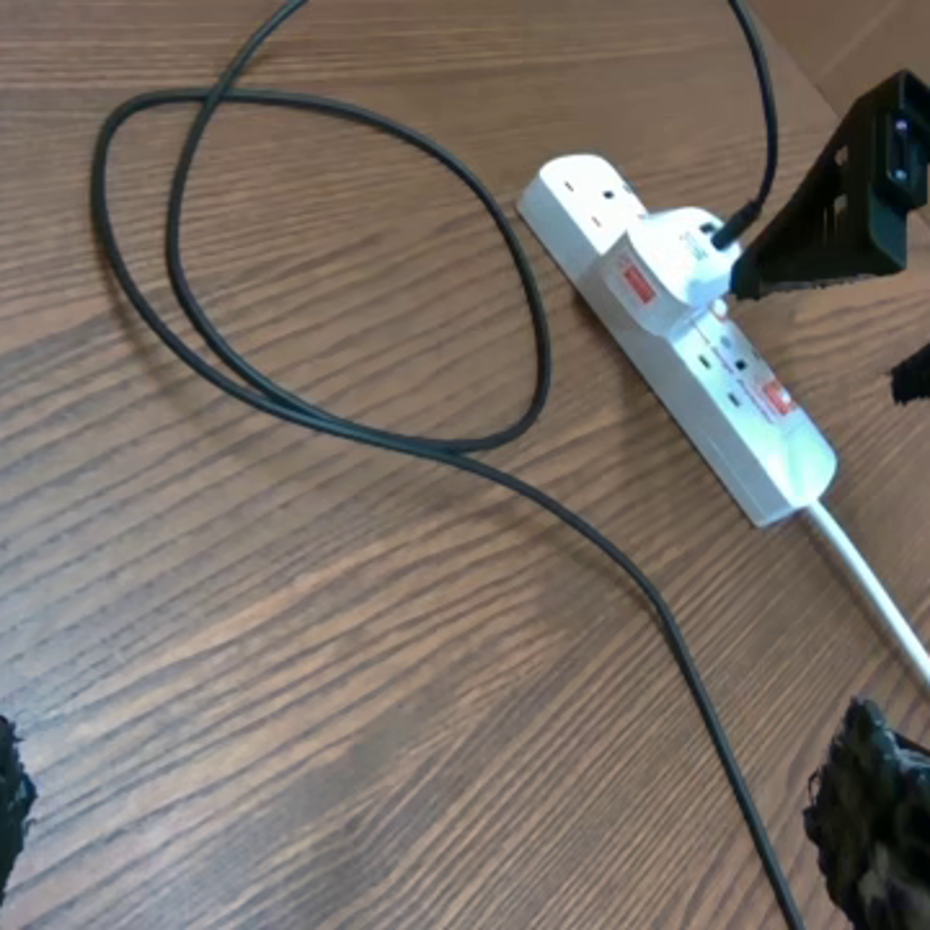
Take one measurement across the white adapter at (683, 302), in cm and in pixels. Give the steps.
True size ≈ 20.4 cm
Opposite edges: (573, 155), (824, 490)
Size in pixels = √((824 − 573)² + (490 − 155)²) = 419 px
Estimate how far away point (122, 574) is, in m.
0.253
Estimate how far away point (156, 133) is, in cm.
33.8
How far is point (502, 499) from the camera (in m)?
0.334
